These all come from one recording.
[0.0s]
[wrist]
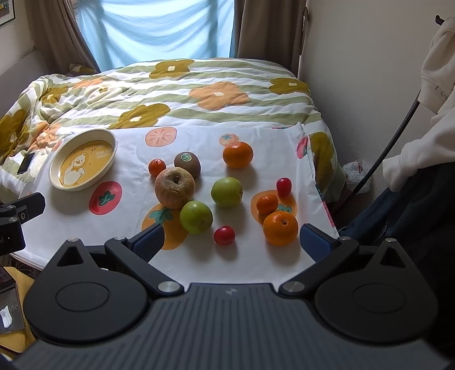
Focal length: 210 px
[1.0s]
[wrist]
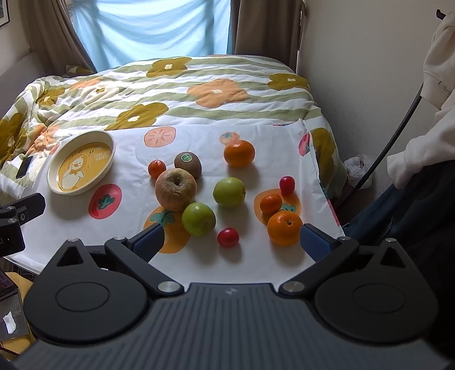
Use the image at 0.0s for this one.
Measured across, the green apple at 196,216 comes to 5.4 centimetres.
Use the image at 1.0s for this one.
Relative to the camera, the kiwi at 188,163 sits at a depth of 39.6 centimetres.
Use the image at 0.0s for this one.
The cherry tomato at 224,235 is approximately 3.5 centimetres in width.
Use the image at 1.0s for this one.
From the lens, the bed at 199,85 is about 101.5 centimetres away.
